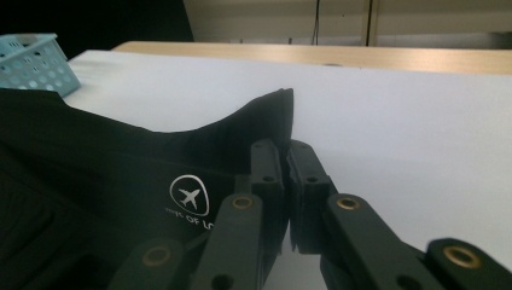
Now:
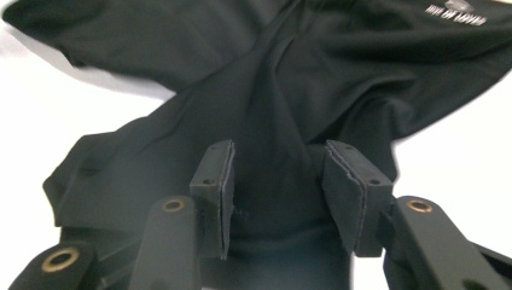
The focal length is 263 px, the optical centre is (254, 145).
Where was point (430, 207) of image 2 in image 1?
on the gripper
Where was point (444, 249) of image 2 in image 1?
on the gripper
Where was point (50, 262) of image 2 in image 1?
on the gripper
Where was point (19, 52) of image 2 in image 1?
out of view
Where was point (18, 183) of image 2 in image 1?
out of view
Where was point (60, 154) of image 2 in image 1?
out of view
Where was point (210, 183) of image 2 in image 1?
on the gripper
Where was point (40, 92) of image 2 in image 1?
out of view
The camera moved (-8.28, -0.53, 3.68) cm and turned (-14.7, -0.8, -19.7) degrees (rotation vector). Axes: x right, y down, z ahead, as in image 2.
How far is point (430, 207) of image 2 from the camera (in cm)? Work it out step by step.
Same point in image 1: it moves with the camera, so can't triangulate
Estimated depth ≈ 6.7 cm
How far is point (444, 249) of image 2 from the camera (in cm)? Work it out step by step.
Same point in image 1: it moves with the camera, so can't triangulate
Estimated depth ≈ 5.4 cm
